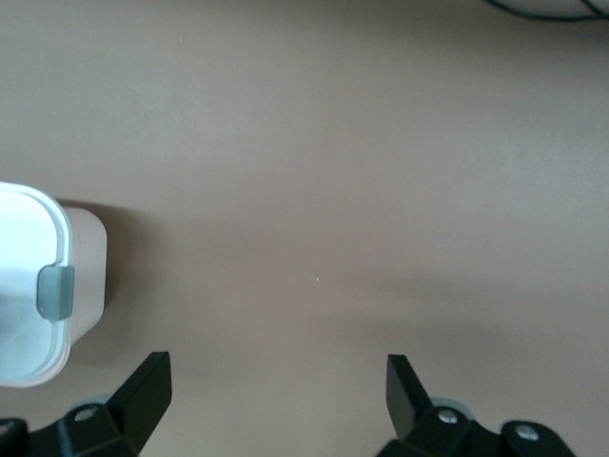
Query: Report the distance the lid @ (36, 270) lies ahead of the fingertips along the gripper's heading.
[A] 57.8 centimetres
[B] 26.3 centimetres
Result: B
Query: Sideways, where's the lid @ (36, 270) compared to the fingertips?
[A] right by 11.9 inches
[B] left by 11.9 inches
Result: B
